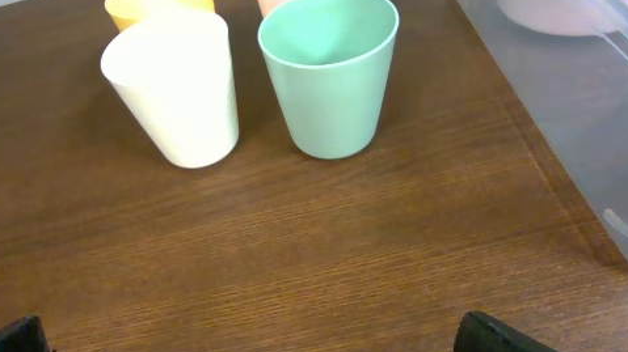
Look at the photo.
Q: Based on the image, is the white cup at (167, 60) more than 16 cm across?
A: No
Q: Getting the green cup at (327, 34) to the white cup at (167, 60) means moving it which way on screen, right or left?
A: left
